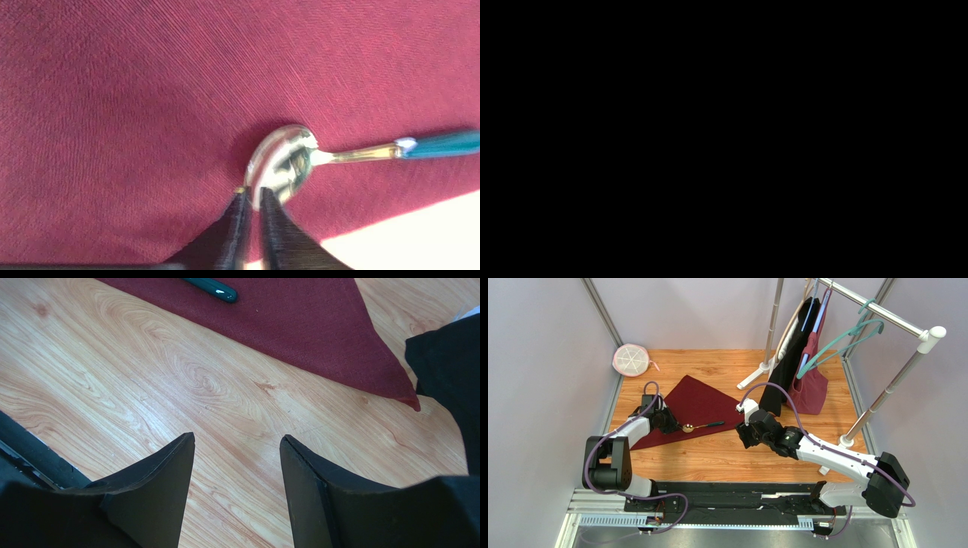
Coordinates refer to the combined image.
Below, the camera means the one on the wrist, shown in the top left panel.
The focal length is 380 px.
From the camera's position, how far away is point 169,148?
151 mm

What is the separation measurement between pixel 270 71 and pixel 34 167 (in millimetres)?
94

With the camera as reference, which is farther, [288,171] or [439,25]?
[439,25]

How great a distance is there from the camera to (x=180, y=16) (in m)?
0.131

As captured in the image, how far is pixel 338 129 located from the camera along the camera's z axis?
0.189 metres

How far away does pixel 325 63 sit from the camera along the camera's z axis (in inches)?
6.63

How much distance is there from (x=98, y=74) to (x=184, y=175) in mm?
54

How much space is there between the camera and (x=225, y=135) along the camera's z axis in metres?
0.159

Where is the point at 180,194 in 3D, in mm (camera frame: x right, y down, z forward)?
(-25, 26, 162)

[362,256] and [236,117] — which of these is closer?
[236,117]

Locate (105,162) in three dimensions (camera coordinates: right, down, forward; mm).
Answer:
(-49, 10, 141)

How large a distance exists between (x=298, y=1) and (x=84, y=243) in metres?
0.127

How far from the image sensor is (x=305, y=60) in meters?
0.163

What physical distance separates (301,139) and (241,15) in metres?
0.061

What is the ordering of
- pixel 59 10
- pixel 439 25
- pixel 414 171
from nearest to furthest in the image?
pixel 59 10 < pixel 439 25 < pixel 414 171

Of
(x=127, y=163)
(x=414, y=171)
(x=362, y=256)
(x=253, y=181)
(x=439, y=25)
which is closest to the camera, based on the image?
(x=127, y=163)

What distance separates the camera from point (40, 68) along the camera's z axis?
11.9 centimetres

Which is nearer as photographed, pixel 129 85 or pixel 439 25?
pixel 129 85

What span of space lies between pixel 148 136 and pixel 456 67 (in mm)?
177

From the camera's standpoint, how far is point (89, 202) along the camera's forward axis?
0.474 ft

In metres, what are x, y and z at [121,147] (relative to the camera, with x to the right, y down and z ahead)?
(-0.043, 0.005, 0.141)

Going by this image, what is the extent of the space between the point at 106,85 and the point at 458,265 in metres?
0.360

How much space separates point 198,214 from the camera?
0.561 feet
